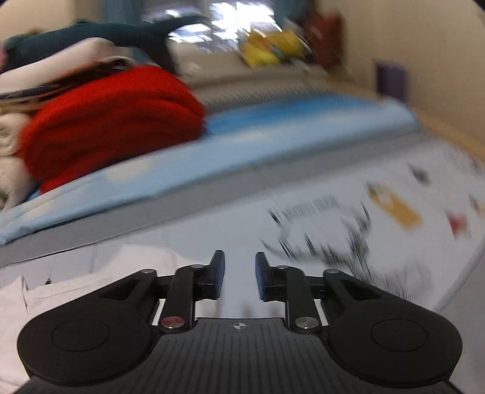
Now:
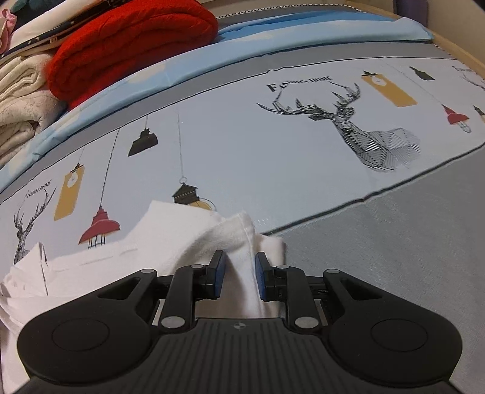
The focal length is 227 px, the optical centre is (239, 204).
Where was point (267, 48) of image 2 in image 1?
[264, 156]
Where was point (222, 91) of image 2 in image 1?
[217, 217]
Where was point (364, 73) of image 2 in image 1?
[369, 189]
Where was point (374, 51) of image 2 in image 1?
[371, 152]
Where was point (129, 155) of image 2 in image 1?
hidden
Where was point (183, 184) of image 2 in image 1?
hidden
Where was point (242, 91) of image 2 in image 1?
[242, 221]
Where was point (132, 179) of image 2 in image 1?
hidden
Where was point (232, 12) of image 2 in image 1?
[218, 97]
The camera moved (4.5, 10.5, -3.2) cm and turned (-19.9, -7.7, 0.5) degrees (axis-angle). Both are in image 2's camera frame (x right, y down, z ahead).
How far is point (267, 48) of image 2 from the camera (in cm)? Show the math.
Match in image 1: (264, 156)
Lens distortion: too large to triangulate
Depth: about 44.4 cm
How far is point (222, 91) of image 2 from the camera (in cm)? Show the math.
Match in image 1: (217, 217)
Lens distortion: too large to triangulate
Depth: about 38.2 cm
